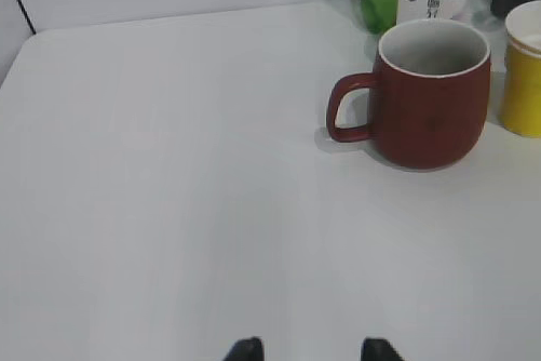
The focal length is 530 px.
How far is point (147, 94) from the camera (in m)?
0.504
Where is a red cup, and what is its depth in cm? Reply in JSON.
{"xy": [430, 80], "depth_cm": 34.2}
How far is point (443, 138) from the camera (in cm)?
37.4
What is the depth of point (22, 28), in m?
0.584
